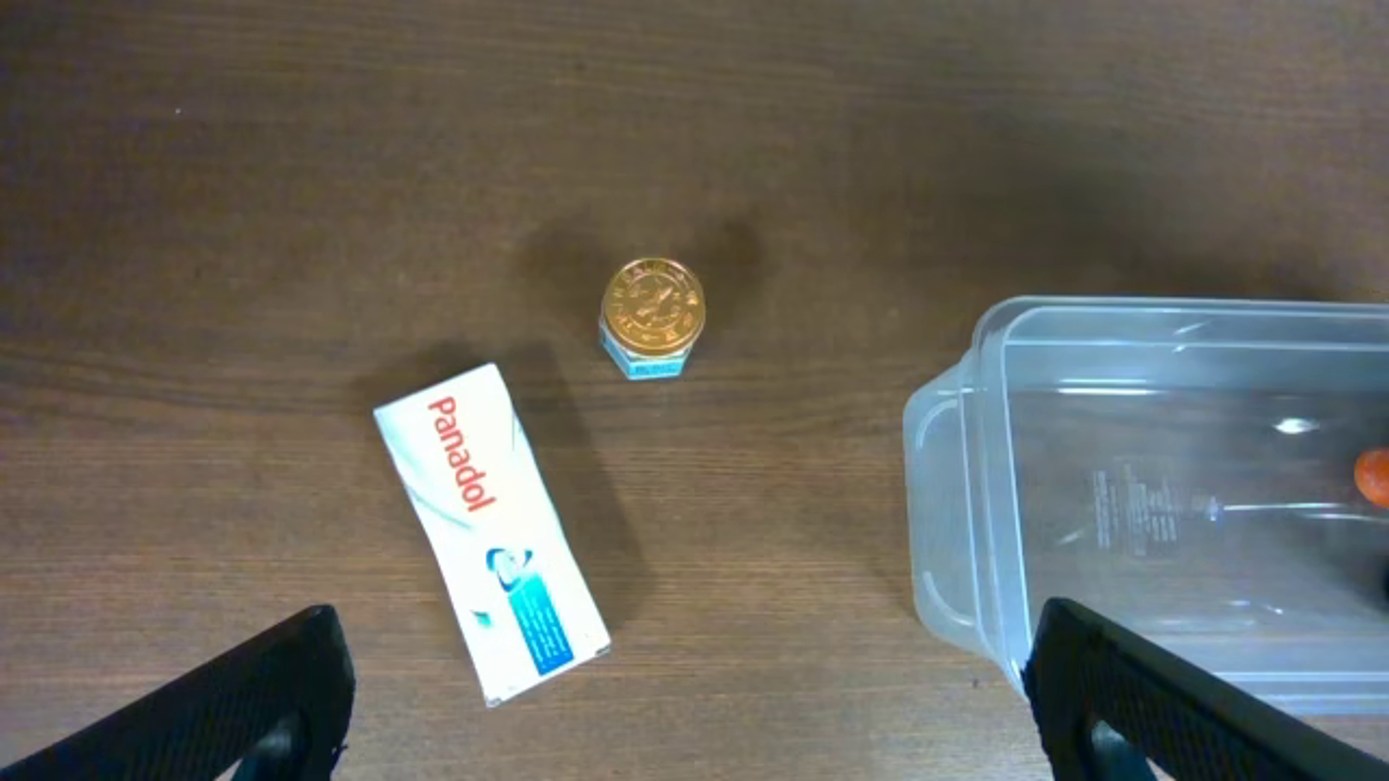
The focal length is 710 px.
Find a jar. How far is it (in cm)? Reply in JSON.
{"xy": [654, 315], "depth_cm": 27.1}
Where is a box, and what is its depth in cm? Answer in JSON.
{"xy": [489, 532], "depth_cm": 26.5}
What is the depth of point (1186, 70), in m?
0.388
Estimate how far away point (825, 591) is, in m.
0.304
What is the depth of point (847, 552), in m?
0.309
